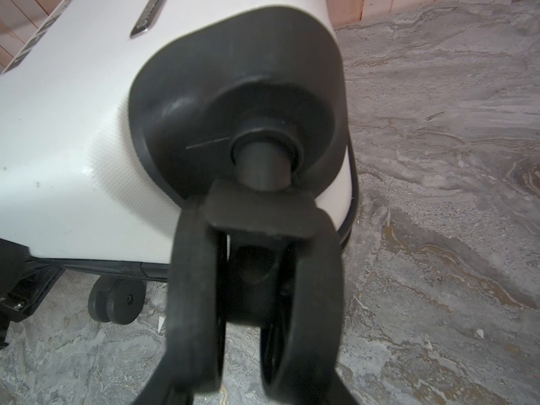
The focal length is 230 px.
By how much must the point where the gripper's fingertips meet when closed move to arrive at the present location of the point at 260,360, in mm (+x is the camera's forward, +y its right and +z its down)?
(-22, 12, -2)

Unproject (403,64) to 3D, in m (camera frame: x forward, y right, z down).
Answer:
(0.377, 0.201, -0.198)

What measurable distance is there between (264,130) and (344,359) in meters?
0.263

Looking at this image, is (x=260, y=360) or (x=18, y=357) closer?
(x=260, y=360)

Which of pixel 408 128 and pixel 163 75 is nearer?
pixel 163 75

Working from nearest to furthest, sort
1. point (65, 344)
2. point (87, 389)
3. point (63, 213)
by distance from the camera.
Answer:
point (63, 213)
point (87, 389)
point (65, 344)

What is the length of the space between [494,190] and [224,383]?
13.74 inches

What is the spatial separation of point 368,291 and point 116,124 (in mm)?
279

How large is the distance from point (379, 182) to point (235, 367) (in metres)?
0.297

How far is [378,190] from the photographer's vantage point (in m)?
0.311

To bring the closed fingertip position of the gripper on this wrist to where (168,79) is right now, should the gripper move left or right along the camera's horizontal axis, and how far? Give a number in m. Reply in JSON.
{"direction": "left", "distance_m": 0.017}

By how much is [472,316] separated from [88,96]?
0.349 m

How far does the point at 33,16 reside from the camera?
0.406m

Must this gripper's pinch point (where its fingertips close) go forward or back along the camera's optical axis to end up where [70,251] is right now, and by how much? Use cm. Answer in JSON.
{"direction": "forward", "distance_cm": 5.0}

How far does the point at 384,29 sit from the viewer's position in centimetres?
41.2

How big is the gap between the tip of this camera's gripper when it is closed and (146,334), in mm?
272

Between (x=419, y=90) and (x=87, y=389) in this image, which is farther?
(x=419, y=90)

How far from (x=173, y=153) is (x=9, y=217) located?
130 millimetres

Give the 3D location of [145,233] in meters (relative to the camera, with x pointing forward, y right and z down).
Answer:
(0.108, -0.064, 0.015)

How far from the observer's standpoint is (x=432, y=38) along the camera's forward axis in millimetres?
386

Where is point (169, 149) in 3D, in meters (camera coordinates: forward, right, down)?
(0.072, -0.034, -0.017)

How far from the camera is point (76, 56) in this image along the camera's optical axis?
0.399ft

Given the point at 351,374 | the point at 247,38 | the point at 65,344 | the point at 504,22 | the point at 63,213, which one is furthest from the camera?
the point at 504,22

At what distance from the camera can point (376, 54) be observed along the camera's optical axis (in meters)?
0.395

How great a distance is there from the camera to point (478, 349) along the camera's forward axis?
9.49 inches

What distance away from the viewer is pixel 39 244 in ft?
0.469

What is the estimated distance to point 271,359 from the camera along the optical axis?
0.203 feet
